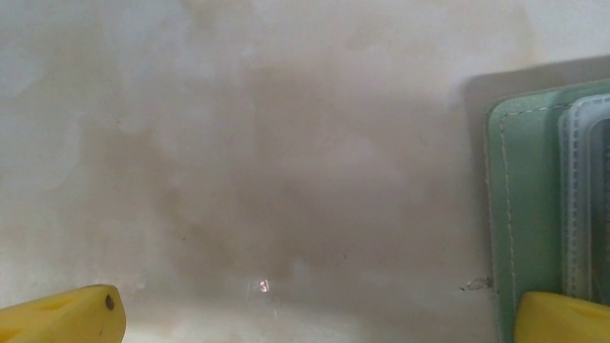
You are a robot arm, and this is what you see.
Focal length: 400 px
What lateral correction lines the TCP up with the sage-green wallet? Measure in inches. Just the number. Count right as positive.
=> 1.8
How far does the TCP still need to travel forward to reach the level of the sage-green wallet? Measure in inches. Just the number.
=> 0.4
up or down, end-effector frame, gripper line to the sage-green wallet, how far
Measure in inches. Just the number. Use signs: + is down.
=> -1.5
